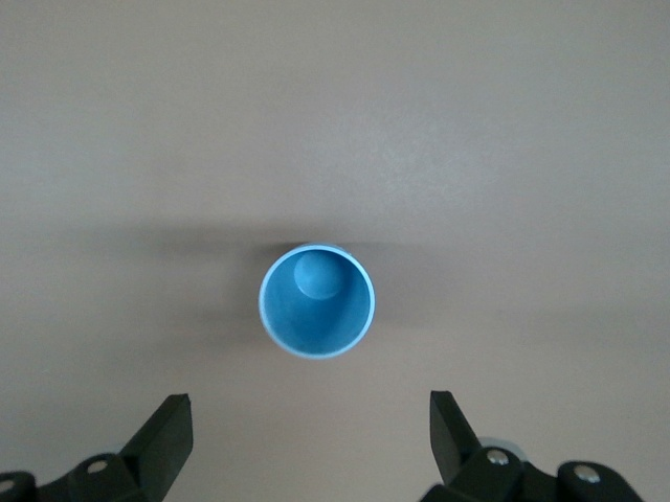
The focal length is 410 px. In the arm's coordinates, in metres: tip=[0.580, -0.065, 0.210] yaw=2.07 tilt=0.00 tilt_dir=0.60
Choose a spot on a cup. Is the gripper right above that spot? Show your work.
Cup: at (316, 301)
Going straight down, the gripper lands at: (323, 290)
Offset right in the image ~ -0.007 m
Offset up in the image ~ -0.010 m
Image right, in the arm's axes = (cos(yaw), sin(yaw)) = (cos(2.07), sin(2.07)) = (-0.479, 0.878)
Image up, in the arm's axes = (-sin(yaw), cos(yaw)) = (-0.878, -0.479)
Move = offset right * image right + offset up * image up = -0.007 * (-0.479, 0.878) + (-0.010) * (-0.878, -0.479) = (0.012, -0.001) m
Target = tip + move = (0.580, -0.065) + (0.012, -0.001) = (0.592, -0.066) m
Distance to move = sqrt(0.012**2 + (-0.001)**2) = 0.012 m
Lined up (within 0.02 m)? 0.012 < 0.02, so yes
